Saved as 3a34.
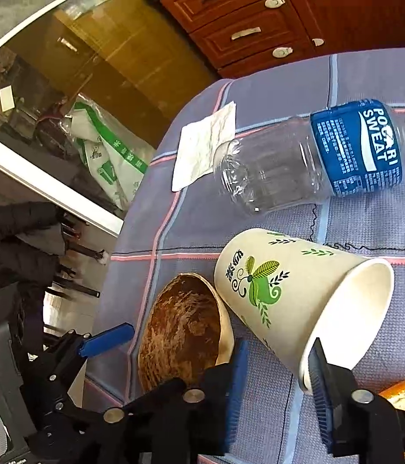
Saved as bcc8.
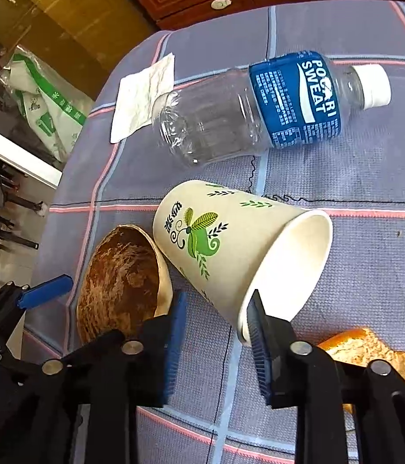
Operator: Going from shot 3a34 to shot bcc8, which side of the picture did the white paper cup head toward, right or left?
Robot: left
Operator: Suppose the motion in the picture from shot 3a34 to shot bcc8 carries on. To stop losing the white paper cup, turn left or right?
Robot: left
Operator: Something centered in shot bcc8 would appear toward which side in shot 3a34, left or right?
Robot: right
